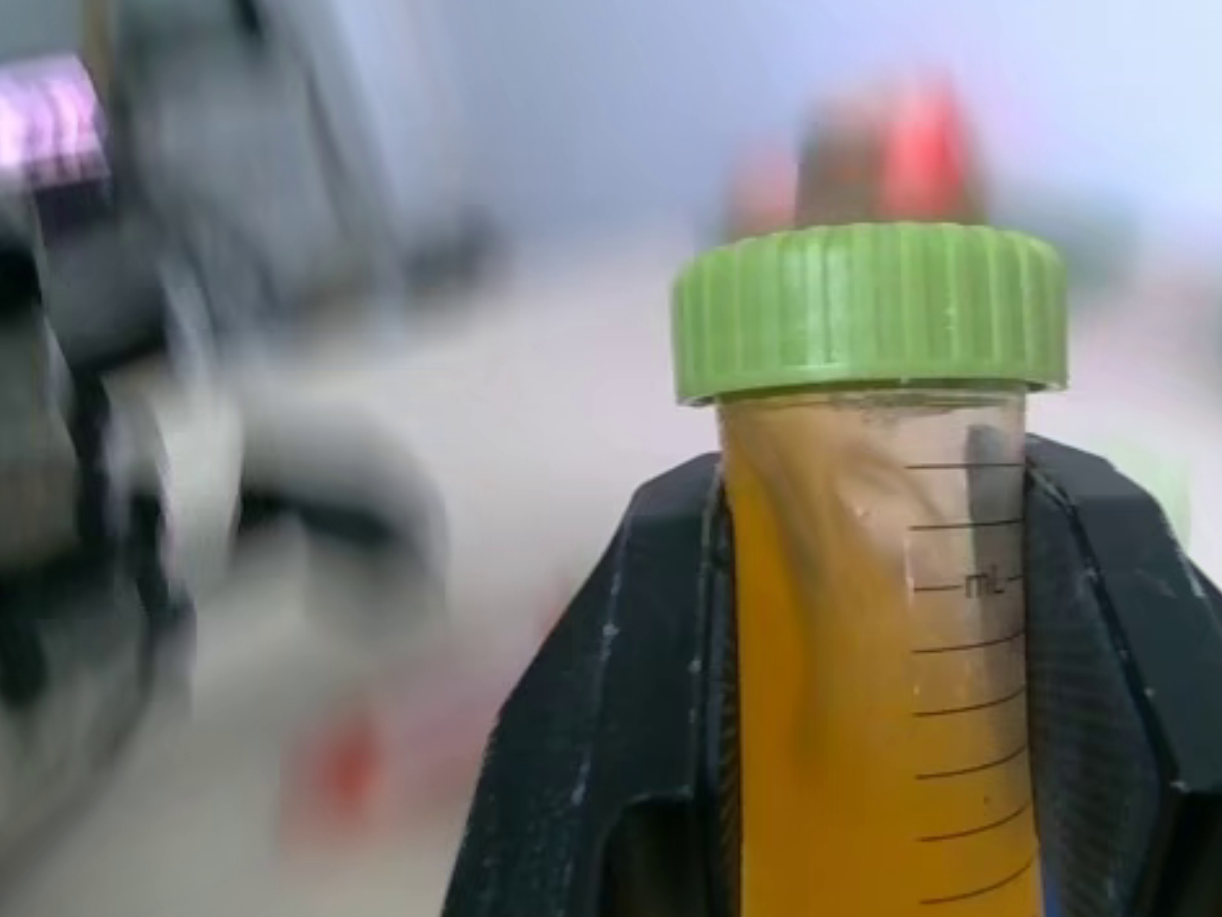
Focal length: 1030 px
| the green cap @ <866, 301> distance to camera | 78 millimetres. |
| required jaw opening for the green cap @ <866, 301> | 12 millimetres. |
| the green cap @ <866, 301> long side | 34 millimetres. |
